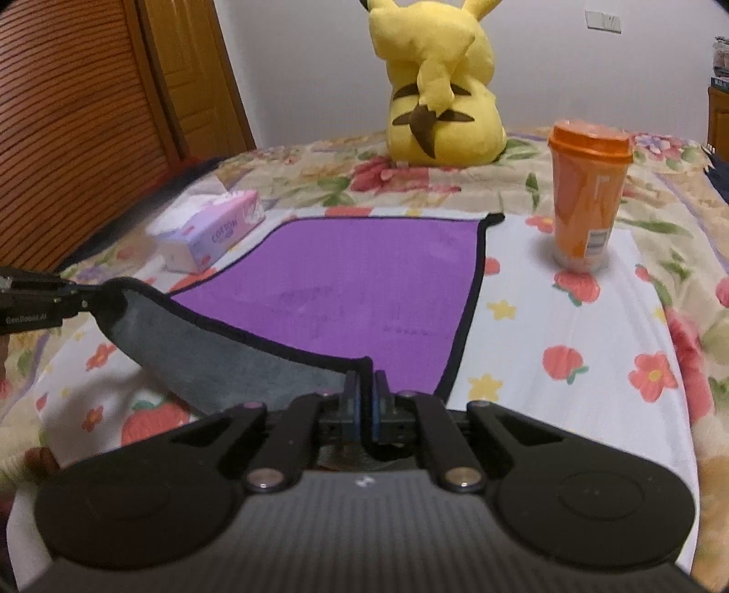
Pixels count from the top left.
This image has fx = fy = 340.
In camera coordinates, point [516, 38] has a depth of 1026 millimeters.
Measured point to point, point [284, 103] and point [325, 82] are 291 millimeters apart.
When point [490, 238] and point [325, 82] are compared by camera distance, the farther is point [325, 82].
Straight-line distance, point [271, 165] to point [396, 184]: 440 millimeters.
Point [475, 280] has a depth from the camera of 295 millimeters.
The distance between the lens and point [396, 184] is 577 millimeters.
